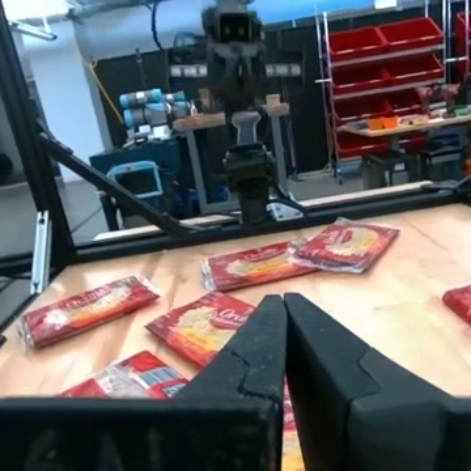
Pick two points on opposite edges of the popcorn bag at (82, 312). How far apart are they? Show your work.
Real size ~ 17.3 cm
Endpoints: (20, 335), (153, 287)
Size in pixels = sqrt((153 - 20)**2 + (335 - 287)**2) = 141 px
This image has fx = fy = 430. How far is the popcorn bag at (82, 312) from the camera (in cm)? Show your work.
Depth = focal length * real size / size in pixels = 430 * 17.3 / 141 = 52.8 cm
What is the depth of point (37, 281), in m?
0.672
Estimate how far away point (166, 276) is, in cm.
64.4
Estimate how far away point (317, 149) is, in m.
4.469
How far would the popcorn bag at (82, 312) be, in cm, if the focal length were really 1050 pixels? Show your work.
Depth = focal length * real size / size in pixels = 1050 * 17.3 / 141 = 128.8 cm
